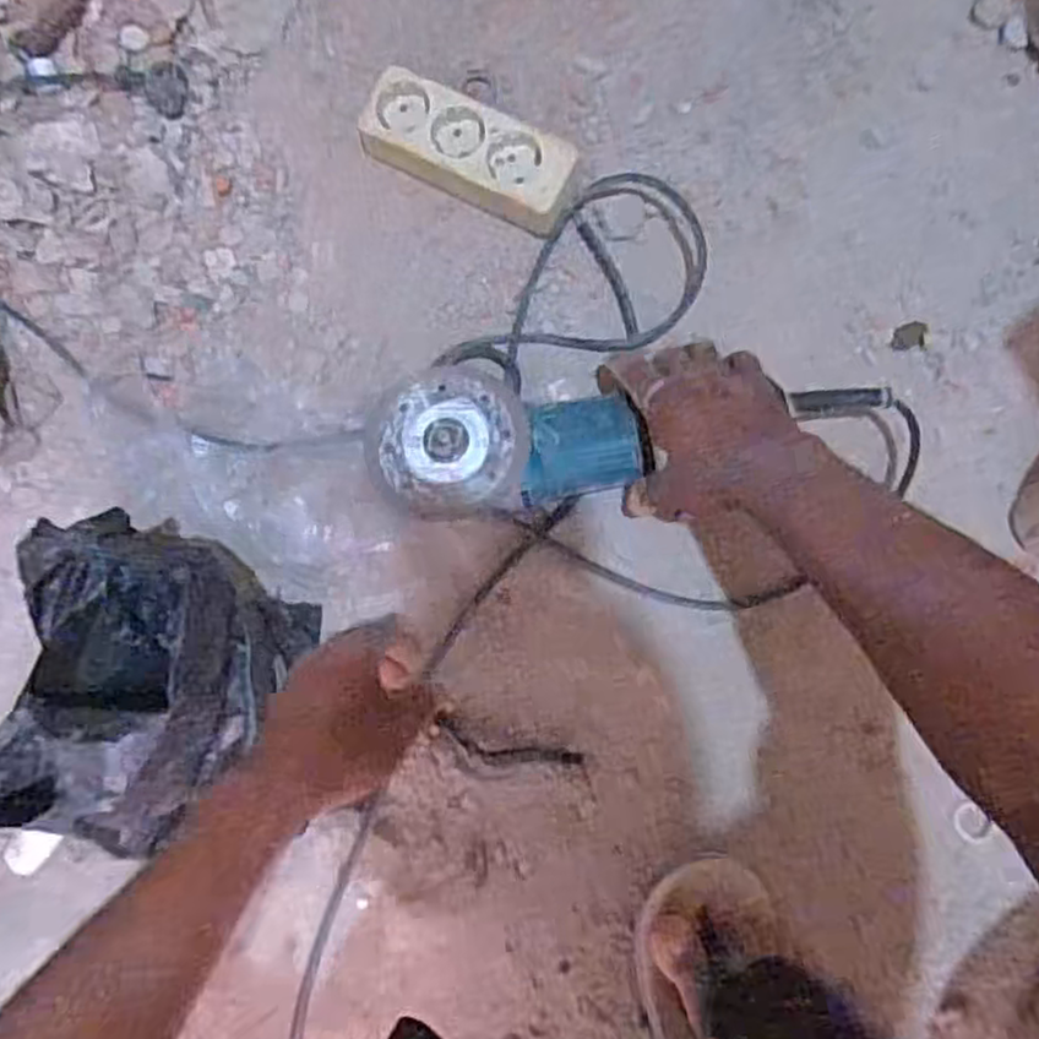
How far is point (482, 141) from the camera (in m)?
0.64
